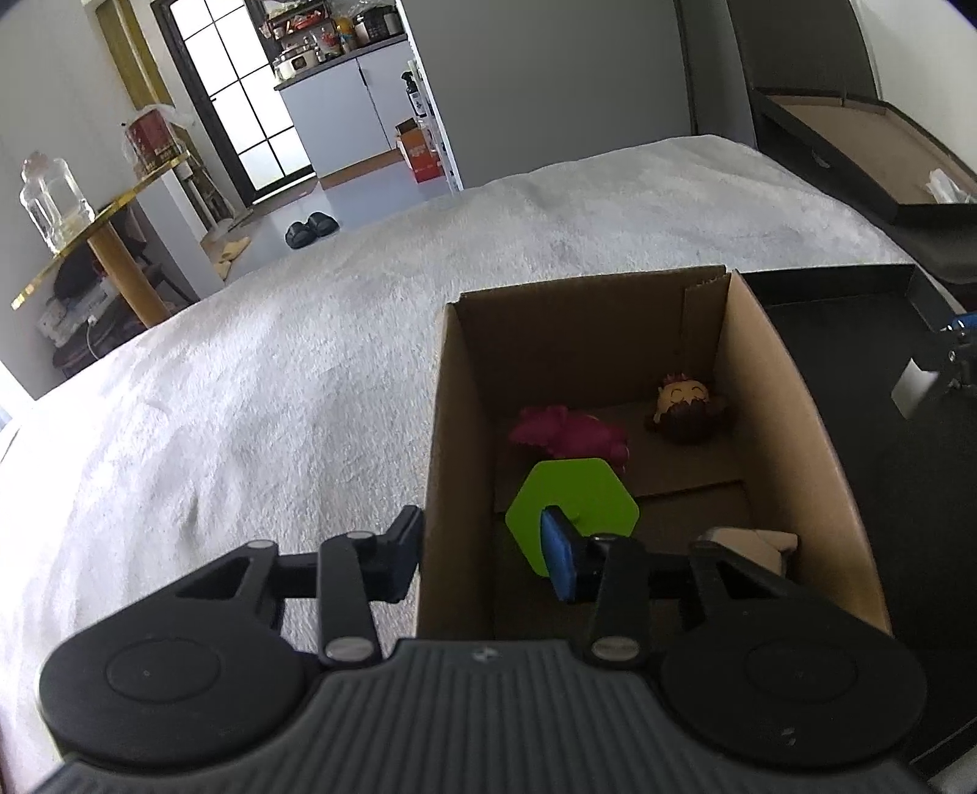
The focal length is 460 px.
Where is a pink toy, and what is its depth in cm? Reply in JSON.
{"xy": [565, 431], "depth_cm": 21.5}
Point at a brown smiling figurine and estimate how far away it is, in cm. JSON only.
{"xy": [687, 407], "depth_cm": 21.4}
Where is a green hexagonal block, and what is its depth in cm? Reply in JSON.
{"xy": [581, 495], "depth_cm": 17.7}
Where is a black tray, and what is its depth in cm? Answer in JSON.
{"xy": [855, 294], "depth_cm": 26.0}
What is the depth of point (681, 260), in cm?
35.8
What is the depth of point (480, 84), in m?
1.13
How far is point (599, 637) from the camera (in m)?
0.06
